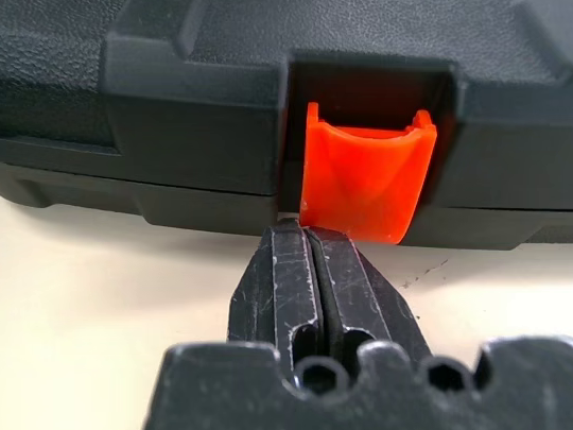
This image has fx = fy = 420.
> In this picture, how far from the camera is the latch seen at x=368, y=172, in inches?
3.5 in
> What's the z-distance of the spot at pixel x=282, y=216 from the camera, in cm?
11.6 cm
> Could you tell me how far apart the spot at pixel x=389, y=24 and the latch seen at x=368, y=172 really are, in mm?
33 mm
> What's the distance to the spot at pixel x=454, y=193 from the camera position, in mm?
98 mm
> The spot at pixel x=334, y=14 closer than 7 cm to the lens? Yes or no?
no
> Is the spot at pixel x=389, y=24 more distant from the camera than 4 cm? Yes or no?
yes
